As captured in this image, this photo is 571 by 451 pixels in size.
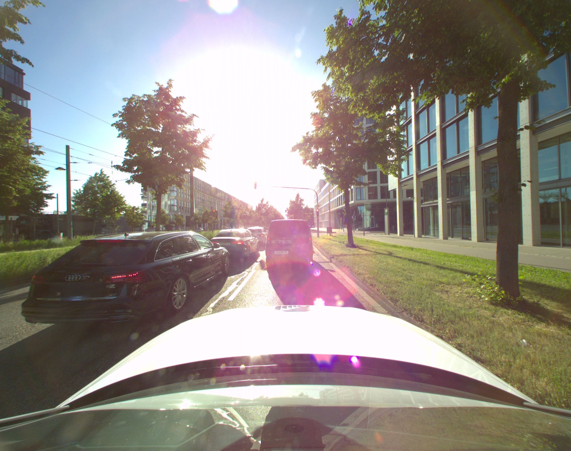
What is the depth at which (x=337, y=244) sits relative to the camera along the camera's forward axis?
50.1 feet

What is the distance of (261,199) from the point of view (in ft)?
231

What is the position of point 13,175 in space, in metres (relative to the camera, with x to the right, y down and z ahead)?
(-18.50, -3.23, 14.33)

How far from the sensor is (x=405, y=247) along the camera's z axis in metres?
14.3

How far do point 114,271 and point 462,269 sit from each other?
8.44 m

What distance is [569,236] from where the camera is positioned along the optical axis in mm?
19892

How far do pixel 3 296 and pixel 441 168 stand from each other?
88.9 feet

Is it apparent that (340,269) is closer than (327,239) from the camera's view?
Yes

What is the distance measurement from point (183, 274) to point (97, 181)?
41.3m

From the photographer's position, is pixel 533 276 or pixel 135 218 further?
pixel 135 218

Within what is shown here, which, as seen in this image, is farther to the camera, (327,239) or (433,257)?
(327,239)

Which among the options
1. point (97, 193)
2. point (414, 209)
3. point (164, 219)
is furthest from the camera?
point (164, 219)

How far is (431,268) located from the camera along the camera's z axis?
6730mm

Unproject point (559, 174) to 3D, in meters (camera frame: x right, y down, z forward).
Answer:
(16.52, -3.00, 13.07)

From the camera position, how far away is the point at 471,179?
1703 centimetres

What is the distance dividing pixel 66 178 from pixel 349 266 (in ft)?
83.4

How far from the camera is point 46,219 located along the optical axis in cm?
2941

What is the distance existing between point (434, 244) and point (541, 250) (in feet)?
18.4

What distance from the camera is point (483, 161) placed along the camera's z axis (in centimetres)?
1844

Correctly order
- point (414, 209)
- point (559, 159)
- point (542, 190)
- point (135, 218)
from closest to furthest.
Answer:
point (559, 159) < point (542, 190) < point (414, 209) < point (135, 218)

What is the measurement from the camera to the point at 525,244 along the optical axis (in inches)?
522

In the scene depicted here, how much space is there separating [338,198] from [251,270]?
6067cm

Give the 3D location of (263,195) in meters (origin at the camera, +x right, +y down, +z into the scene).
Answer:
(-8.61, -9.17, 70.13)
